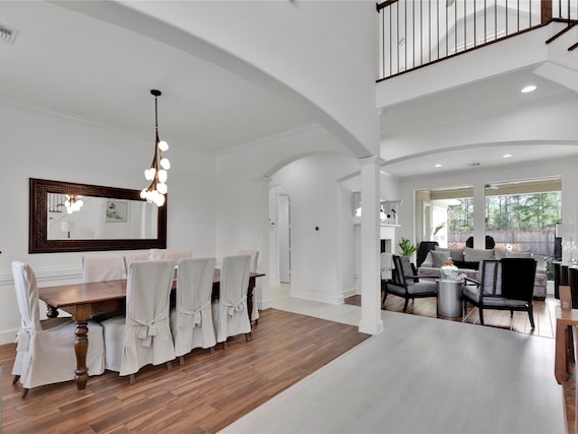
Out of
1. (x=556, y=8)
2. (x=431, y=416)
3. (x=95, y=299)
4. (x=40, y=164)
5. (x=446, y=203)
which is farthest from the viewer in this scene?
(x=446, y=203)

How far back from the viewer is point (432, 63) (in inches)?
136

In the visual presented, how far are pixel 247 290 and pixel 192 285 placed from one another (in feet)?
3.09

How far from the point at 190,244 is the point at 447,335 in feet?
13.9

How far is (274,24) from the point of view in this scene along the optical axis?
2397mm

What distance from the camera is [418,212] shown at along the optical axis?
907 cm

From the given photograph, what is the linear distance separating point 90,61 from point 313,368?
3.56m

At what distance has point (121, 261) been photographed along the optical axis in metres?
3.81

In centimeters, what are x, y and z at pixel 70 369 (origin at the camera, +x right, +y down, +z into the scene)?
(-185, 129, 259)

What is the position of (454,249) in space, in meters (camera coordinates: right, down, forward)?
(4.30, 0.84, 8.05)

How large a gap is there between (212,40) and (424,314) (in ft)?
15.3

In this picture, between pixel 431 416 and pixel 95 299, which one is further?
pixel 95 299

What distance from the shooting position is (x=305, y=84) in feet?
8.86

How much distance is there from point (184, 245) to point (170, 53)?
11.4 ft

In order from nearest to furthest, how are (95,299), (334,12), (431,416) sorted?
(431,416) < (95,299) < (334,12)

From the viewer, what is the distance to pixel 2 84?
3.34 metres

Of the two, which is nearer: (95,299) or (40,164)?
(95,299)

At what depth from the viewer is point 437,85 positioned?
11.4ft

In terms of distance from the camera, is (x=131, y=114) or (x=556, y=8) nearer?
(x=131, y=114)

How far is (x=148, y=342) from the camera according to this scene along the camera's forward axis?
9.10ft

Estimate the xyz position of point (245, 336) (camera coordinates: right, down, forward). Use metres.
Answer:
(-0.53, 1.46, 3.73)

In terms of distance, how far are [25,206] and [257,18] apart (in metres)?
3.68

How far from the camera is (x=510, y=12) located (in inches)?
234
